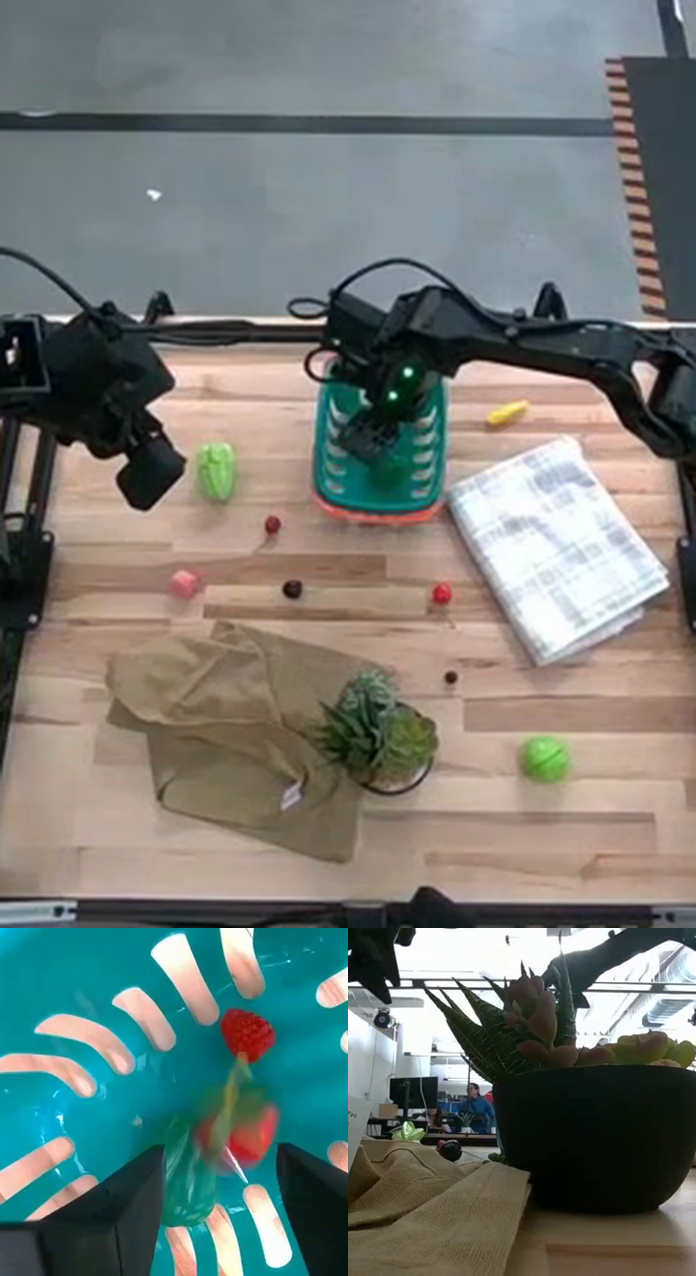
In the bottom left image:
| width across the strawberry seen at 247,1032 | 28 mm |
| the strawberry seen at 247,1032 camera distance | 153 mm |
